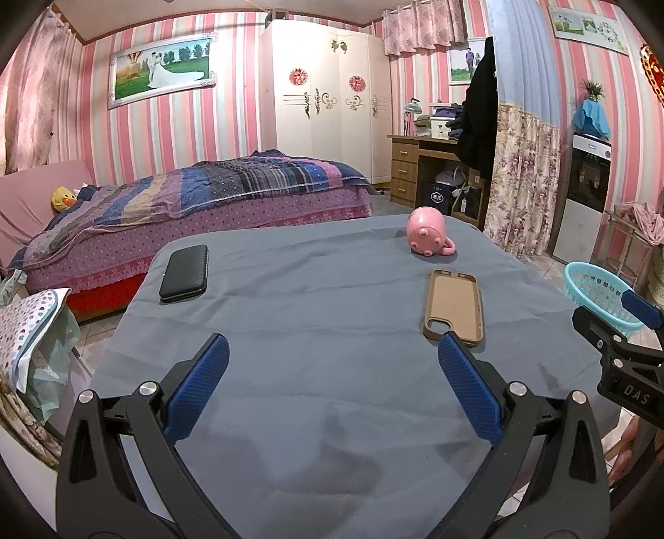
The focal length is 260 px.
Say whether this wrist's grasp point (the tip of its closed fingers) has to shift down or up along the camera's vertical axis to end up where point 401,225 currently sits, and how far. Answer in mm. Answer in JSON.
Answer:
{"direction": "up", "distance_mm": 119}

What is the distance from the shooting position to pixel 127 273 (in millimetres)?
923

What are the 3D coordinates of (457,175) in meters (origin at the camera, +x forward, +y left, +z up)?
(2.048, -1.151, 0.807)

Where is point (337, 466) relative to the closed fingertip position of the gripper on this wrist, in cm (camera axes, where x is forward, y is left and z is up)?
(1.8, -0.4, -11.8)

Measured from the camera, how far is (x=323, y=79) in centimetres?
227.8

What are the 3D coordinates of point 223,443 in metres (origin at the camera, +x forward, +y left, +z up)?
(0.160, 0.090, -0.150)

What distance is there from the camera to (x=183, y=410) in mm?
64

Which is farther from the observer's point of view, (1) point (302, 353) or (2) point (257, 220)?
(2) point (257, 220)

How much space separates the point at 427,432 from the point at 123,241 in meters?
1.26

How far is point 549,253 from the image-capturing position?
4.976 feet

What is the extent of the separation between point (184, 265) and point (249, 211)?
81.1cm

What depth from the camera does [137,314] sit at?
0.30 m

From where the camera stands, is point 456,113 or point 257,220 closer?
point 257,220

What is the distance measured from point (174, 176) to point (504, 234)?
7.253 feet

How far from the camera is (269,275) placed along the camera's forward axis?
0.39m

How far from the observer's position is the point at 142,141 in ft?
6.70

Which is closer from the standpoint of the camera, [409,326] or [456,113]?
[409,326]

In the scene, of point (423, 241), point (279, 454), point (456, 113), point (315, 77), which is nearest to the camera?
point (279, 454)

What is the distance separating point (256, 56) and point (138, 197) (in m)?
2.50

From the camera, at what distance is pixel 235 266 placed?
0.41 meters

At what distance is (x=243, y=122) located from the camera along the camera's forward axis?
2.60 m

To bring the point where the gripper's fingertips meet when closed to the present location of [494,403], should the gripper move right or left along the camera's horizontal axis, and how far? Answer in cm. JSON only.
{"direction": "right", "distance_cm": 5.1}

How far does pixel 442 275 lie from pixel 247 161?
1875mm

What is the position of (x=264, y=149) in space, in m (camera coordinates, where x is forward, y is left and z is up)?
(2.745, 0.794, 1.344)

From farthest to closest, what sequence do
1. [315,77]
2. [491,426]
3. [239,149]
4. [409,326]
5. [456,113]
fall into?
[239,149]
[315,77]
[456,113]
[409,326]
[491,426]

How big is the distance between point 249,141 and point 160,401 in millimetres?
3227

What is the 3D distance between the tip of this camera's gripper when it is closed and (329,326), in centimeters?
16.6
